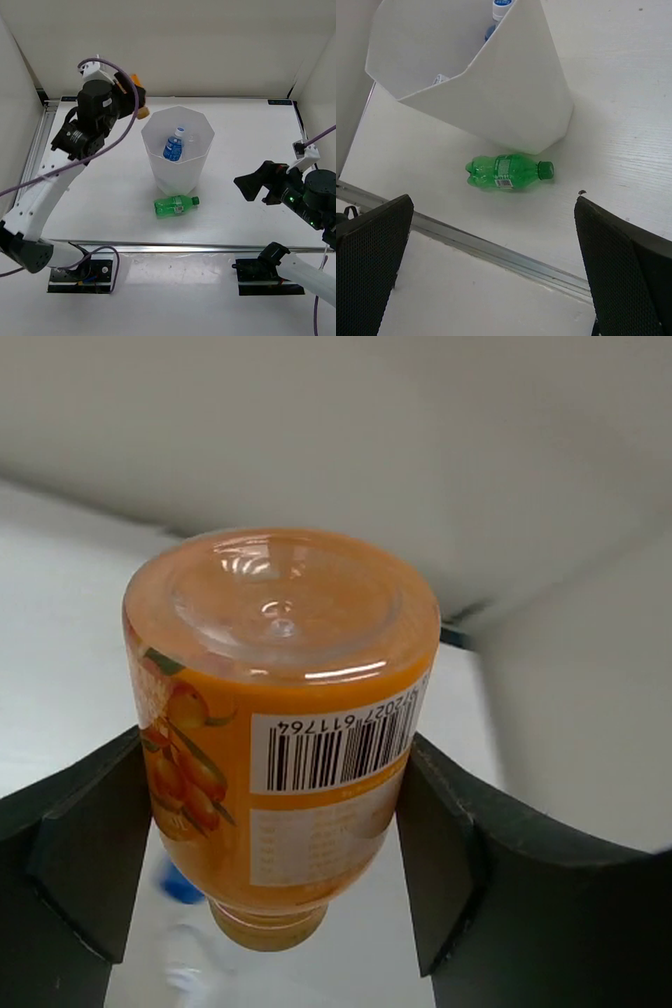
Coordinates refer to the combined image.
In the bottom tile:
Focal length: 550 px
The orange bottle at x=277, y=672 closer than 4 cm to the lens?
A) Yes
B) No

B)

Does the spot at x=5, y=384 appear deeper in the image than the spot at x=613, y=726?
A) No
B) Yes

A)

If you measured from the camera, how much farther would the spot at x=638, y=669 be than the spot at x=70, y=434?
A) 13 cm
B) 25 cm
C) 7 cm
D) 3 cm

B)

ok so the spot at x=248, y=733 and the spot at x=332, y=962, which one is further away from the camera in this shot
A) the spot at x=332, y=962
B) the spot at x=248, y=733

A)

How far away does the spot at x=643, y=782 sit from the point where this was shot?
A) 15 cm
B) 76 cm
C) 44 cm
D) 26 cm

B)

